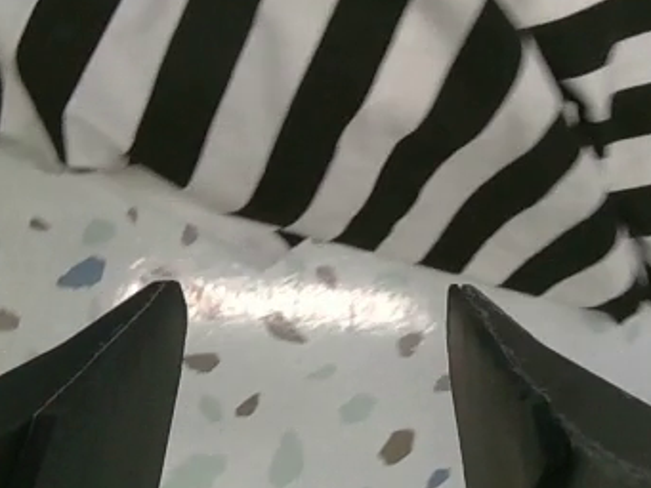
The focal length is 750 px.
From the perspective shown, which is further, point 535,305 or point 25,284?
point 535,305

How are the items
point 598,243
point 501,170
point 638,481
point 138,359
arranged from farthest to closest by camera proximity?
point 598,243 > point 501,170 > point 138,359 > point 638,481

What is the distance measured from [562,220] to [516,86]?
6.0 cm

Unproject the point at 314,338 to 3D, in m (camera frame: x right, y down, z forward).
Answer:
(-0.004, 0.034, 0.280)

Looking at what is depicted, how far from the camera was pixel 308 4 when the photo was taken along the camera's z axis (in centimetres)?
20.8

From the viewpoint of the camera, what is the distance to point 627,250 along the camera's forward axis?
10.65 inches

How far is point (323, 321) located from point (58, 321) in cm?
9.2

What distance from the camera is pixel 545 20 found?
225 mm

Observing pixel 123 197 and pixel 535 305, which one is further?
pixel 535 305

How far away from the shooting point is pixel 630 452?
0.230 feet

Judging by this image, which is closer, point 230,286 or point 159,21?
point 159,21

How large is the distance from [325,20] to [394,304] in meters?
0.119

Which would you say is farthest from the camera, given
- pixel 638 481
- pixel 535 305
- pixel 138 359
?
pixel 535 305

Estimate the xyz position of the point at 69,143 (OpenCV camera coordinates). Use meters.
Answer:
(-0.074, -0.029, 0.216)

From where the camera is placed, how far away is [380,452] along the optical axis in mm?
299

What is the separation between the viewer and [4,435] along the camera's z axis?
78 mm

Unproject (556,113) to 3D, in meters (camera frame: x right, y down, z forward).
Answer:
(0.072, -0.041, 0.226)

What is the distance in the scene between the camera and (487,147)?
23.4 centimetres

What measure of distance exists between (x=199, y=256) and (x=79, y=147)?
0.062 m

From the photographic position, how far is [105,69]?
0.209 m

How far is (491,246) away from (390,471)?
10.0cm

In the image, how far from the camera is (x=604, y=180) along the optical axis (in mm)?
262

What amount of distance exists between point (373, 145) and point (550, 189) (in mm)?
66
